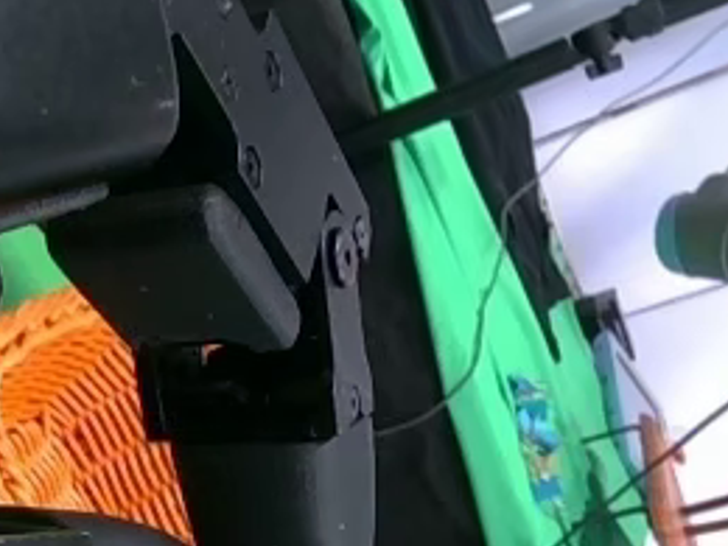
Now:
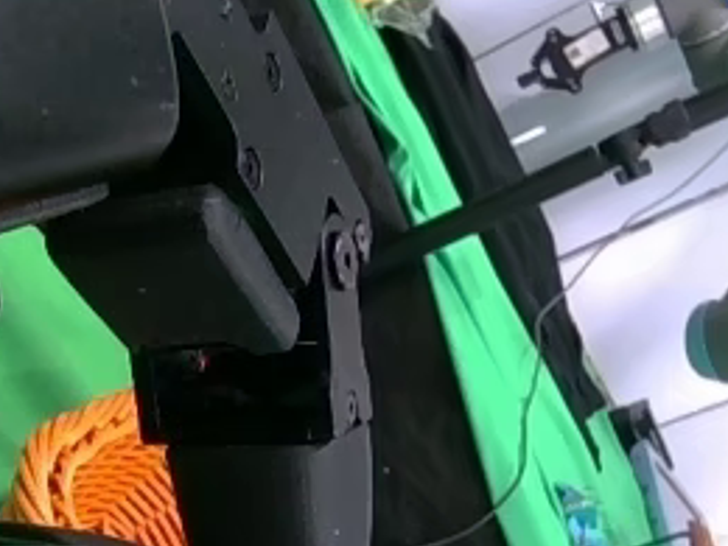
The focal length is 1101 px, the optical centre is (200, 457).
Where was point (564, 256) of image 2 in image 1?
[540, 140]
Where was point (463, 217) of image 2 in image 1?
[434, 103]
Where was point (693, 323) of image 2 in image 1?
[664, 215]
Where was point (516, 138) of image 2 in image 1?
[500, 15]
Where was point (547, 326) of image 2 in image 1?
[515, 214]
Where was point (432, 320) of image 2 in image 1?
[395, 208]
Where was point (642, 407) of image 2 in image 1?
[609, 296]
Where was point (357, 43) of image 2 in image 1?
out of view
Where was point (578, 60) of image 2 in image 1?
out of view
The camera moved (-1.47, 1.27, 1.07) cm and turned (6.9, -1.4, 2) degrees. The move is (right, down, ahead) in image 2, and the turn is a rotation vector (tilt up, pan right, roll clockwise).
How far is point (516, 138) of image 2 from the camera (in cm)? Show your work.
Match in image 1: (500, 15)
Lens distortion: small
Without the rotation = (500, 15) rotated by (-6.9, 1.4, -2) degrees = (504, 150)
Parallax in x = 504 - 516 = -12 px
Pixels from centre = 504 - 200 = 304 px
Depth = (focal length · move right - pixels from centre · move ahead) / parallax = (1101 · (-1.47) - 304 · 1.07) / (-12) = (-1618.47 - 325.28) / (-12) = -1943.75 / (-12) = 162.0 cm
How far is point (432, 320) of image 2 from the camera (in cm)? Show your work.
Match in image 1: (395, 208)
Lens distortion: small
Without the rotation = (395, 208) rotated by (-6.9, 1.4, -2) degrees = (412, 337)
Parallax in x = 412 - 432 = -20 px
Pixels from centre = 412 - 200 = 212 px
Depth = (focal length · move right - pixels from centre · move ahead) / parallax = (1101 · (-1.47) - 212 · 1.07) / (-20) = (-1618.47 - 226.84) / (-20) = -1845.31 / (-20) = 92.3 cm
